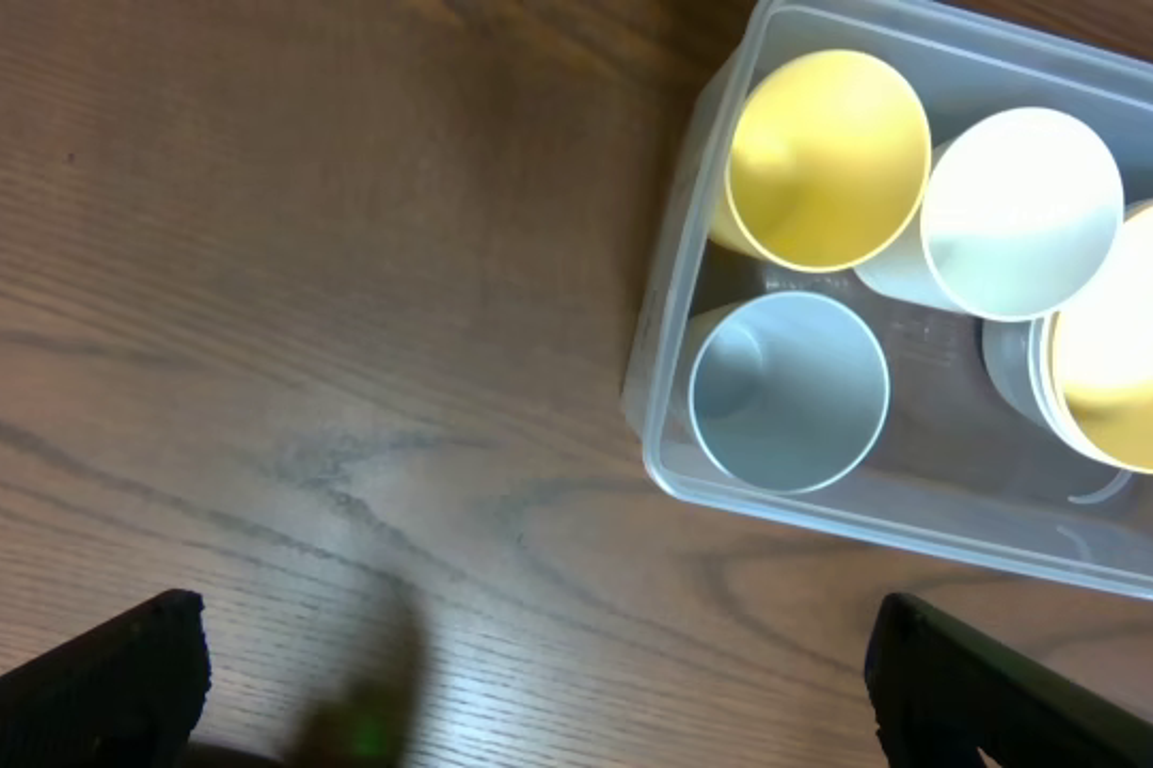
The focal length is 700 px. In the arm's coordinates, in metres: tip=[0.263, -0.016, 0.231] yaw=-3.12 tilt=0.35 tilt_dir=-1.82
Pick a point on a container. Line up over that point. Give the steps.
Container: at (972, 491)
Where the gripper would land: (475, 395)
Error right in the picture ≈ 0.260 m
Error up in the picture ≈ -0.050 m
Picture right, in the arm's axes = (cos(yaw), sin(yaw)) = (cos(-3.12), sin(-3.12)) = (-1.000, -0.022)
Picture up, in the arm's axes = (-sin(yaw), cos(yaw)) = (0.022, -1.000)
Move = error right · picture right + error up · picture up = 0.260 · (-1.000, -0.022) + (-0.050) · (0.022, -1.000) = (-0.261, 0.044) m
Goal = tip + move = (0.263, -0.016) + (-0.261, 0.044) = (0.002, 0.028) m
Length of the move = √((-0.261)² + 0.044²) = 0.265 m
Lined up before moving (within 0.02 m)? 0.265 ≥ 0.02, so no
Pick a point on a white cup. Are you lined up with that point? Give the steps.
White cup: at (1000, 252)
Where the gripper would land: (475, 395)
Error right in the picture ≈ 0.203 m
Error up in the picture ≈ 0.068 m
Picture right, in the arm's axes = (cos(yaw), sin(yaw)) = (cos(-3.12), sin(-3.12)) = (-1.000, -0.022)
Picture up, in the arm's axes = (-sin(yaw), cos(yaw)) = (0.022, -1.000)
Move = error right · picture right + error up · picture up = 0.203 · (-1.000, -0.022) + 0.068 · (0.022, -1.000) = (-0.202, -0.072) m
Goal = tip + move = (0.263, -0.016) + (-0.202, -0.072) = (0.061, -0.088) m
Length of the move = √((-0.202)² + (-0.072)²) = 0.214 m
Lined up (within 0.02 m)? 0.214 ≥ 0.02, so no
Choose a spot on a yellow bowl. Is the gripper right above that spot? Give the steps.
Yellow bowl: at (1128, 348)
Where the gripper would land: (475, 395)
Error right in the picture ≈ 0.315 m
Error up in the picture ≈ 0.028 m
Picture right, in the arm's axes = (cos(yaw), sin(yaw)) = (cos(-3.12), sin(-3.12)) = (-1.000, -0.022)
Picture up, in the arm's axes = (-sin(yaw), cos(yaw)) = (0.022, -1.000)
Move = error right · picture right + error up · picture up = 0.315 · (-1.000, -0.022) + 0.028 · (0.022, -1.000) = (-0.314, -0.035) m
Goal = tip + move = (0.263, -0.016) + (-0.314, -0.035) = (-0.051, -0.051) m
Length of the move = √((-0.314)² + (-0.035)²) = 0.316 m
Lined up (within 0.02 m)? 0.316 ≥ 0.02, so no
